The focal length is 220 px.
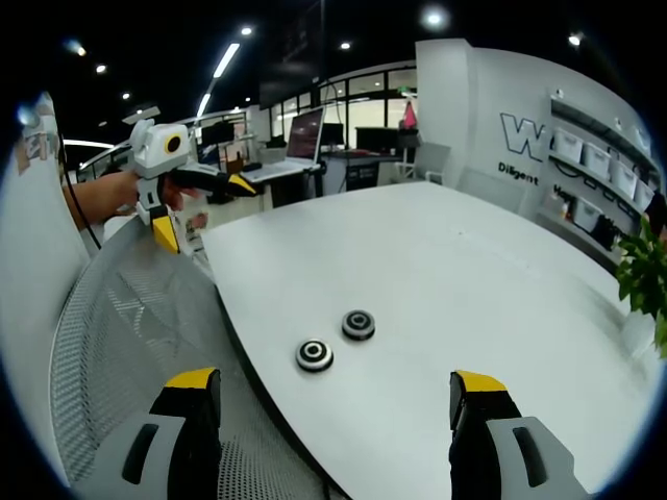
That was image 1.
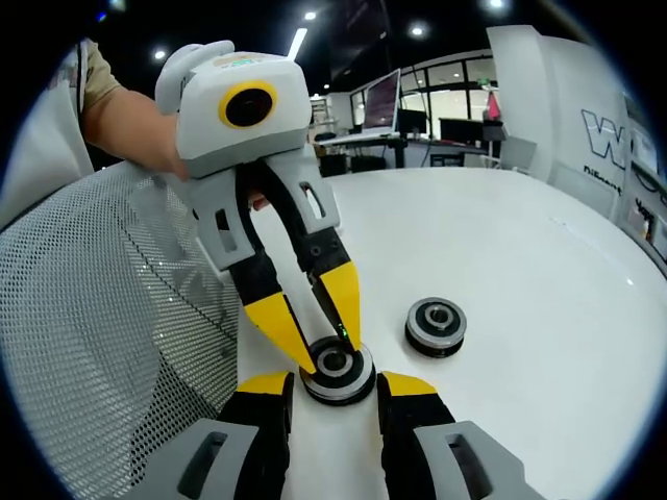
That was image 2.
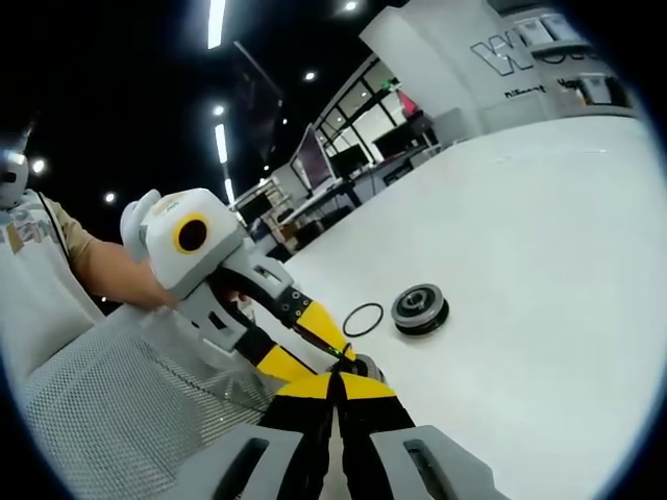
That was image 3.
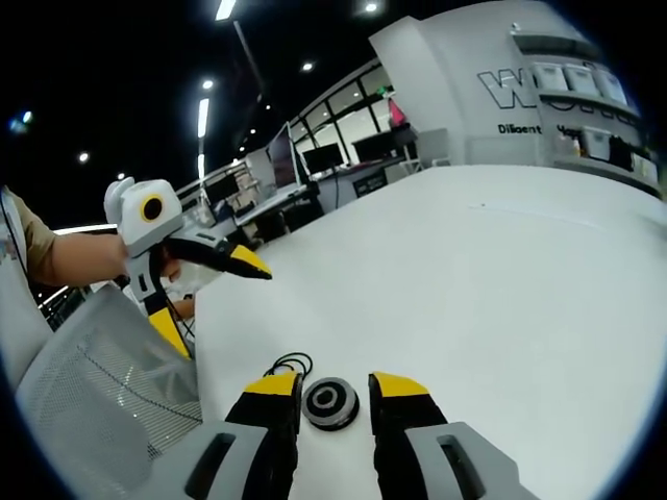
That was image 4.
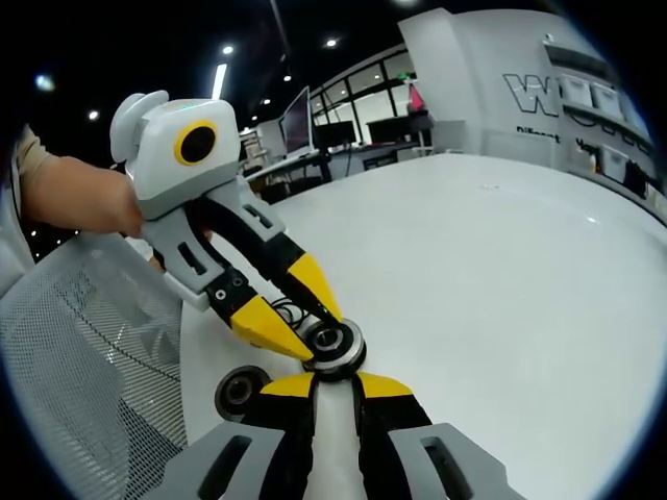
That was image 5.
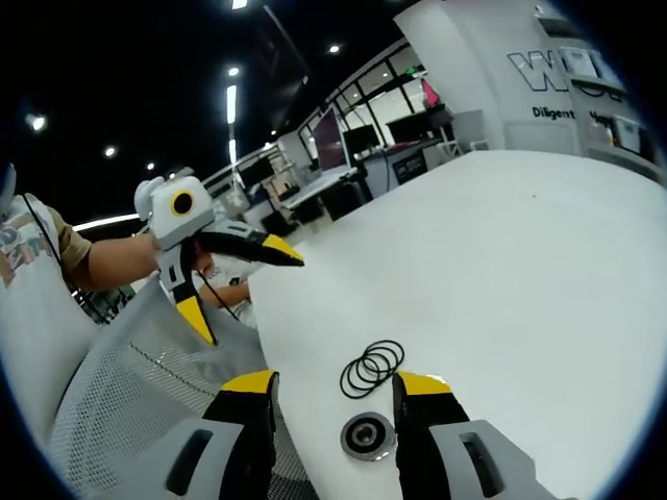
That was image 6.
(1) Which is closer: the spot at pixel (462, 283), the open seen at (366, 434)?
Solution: The open seen at (366, 434).
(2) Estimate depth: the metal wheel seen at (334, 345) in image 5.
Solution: 12.5 centimetres.
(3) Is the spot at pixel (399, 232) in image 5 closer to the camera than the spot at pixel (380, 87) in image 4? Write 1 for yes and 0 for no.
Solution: 1
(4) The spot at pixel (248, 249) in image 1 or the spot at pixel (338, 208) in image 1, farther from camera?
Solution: The spot at pixel (338, 208) in image 1.
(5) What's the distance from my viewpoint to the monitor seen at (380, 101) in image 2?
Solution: 63.1 centimetres.
